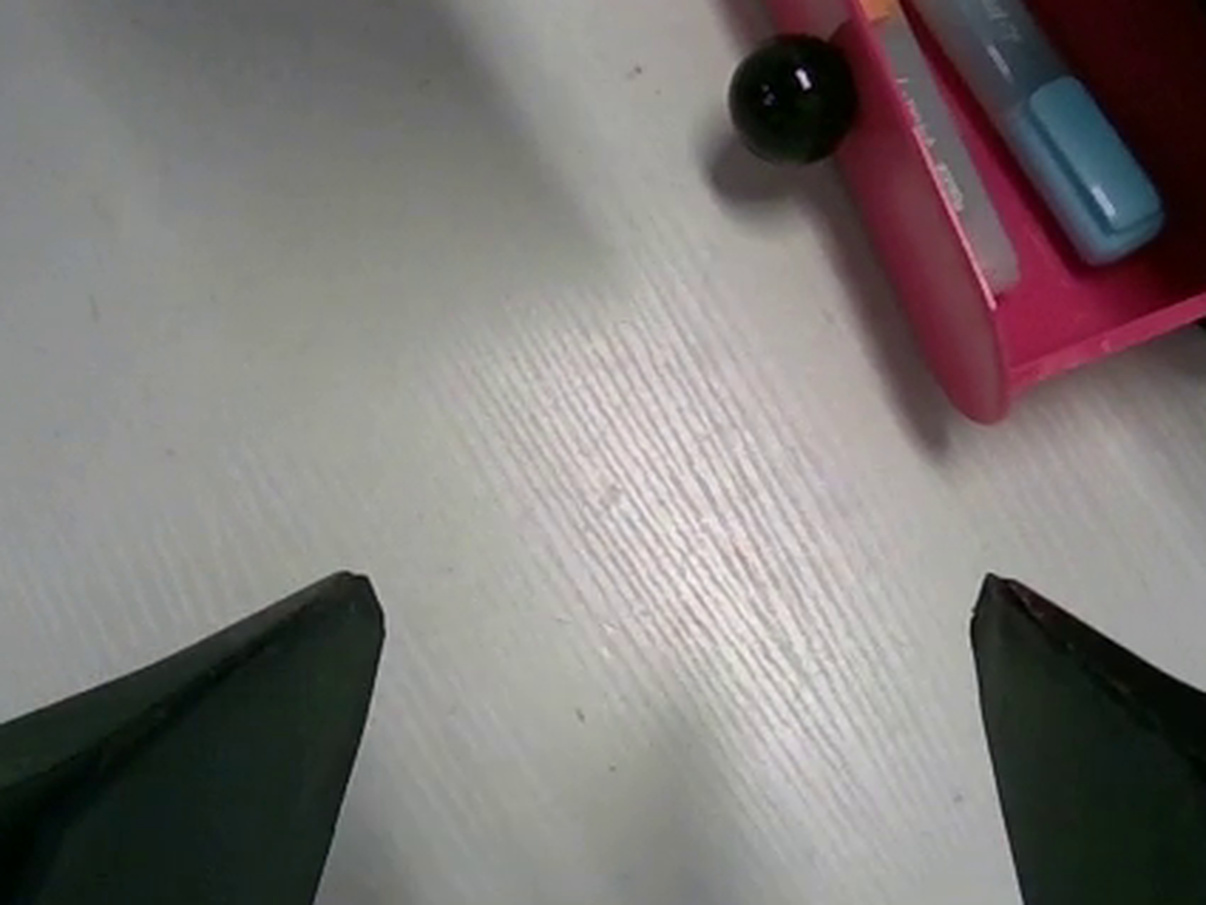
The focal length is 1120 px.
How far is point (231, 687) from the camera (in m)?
0.11
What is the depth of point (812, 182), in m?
0.29
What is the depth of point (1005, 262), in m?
0.27
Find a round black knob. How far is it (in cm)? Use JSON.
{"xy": [793, 103], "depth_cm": 25.6}
